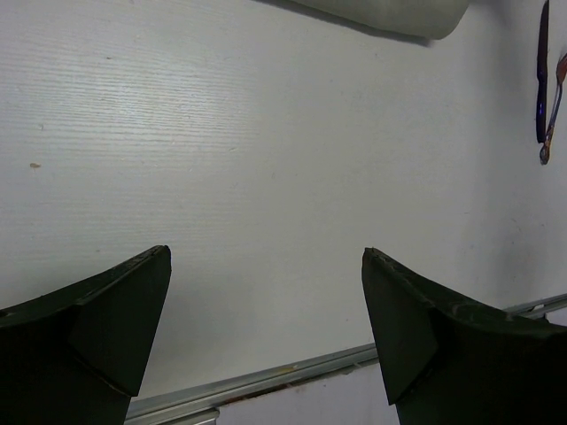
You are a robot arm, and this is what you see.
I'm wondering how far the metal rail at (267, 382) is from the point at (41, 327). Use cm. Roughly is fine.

approximately 34 centimetres

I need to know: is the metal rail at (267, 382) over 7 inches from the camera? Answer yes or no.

yes

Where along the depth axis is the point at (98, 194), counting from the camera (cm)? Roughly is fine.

approximately 28 centimetres

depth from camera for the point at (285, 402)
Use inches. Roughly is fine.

approximately 15 inches

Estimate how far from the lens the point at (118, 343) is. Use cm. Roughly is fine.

approximately 10 centimetres

